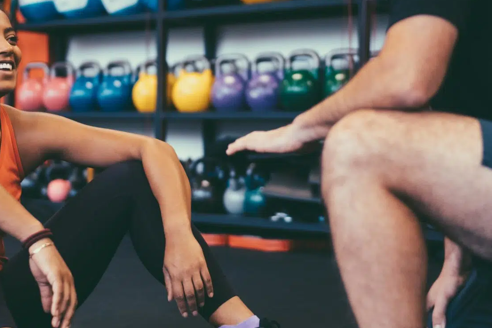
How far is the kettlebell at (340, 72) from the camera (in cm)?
405.5
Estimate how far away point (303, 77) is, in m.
4.078
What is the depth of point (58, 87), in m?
4.895
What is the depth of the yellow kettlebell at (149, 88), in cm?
462.5
